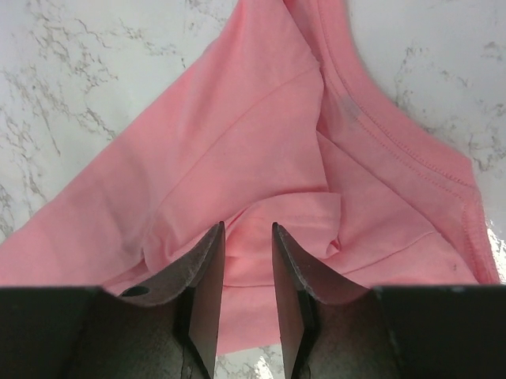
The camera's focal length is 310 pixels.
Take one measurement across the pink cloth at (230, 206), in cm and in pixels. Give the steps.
Actual size ≈ 23.2 cm
Opposite edges: (193, 65), (267, 343)
Size in pixels = √((267 − 193)² + (343 − 65)²) = 288 px
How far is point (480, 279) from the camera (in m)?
0.174
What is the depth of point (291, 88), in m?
0.219
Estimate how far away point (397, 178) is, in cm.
19.1
